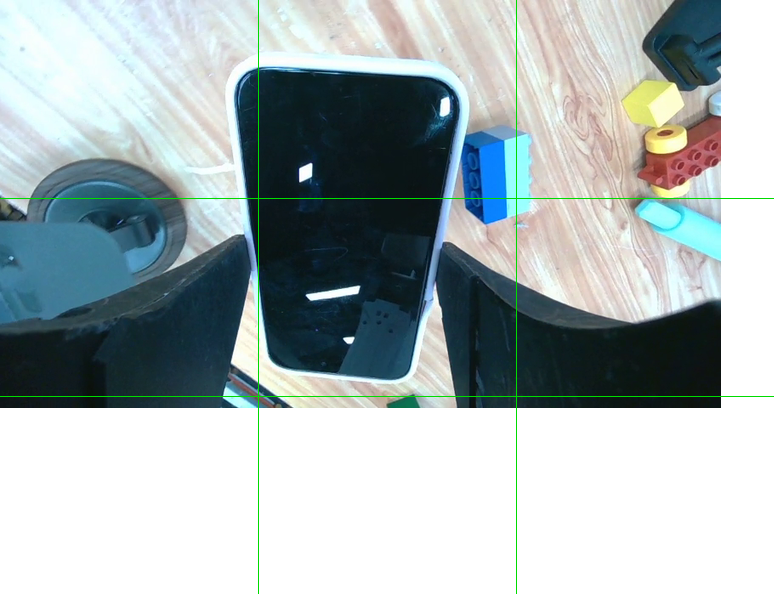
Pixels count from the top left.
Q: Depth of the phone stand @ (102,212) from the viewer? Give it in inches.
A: 9.2 in
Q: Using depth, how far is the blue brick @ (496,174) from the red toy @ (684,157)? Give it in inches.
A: 7.1 in
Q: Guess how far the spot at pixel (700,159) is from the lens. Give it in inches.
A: 12.0 in
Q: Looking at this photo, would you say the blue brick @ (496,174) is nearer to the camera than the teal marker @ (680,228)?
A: yep
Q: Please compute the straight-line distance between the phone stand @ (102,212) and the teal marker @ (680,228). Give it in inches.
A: 18.8 in
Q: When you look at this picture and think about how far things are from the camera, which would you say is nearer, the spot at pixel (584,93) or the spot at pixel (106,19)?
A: the spot at pixel (106,19)
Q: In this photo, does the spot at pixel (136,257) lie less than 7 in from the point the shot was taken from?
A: nope
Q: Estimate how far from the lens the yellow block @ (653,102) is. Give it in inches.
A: 11.0 in
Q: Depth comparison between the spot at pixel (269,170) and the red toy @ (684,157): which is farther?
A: the red toy @ (684,157)
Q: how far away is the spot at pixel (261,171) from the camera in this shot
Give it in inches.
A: 4.9 in
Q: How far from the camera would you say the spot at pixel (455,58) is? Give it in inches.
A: 10.1 in
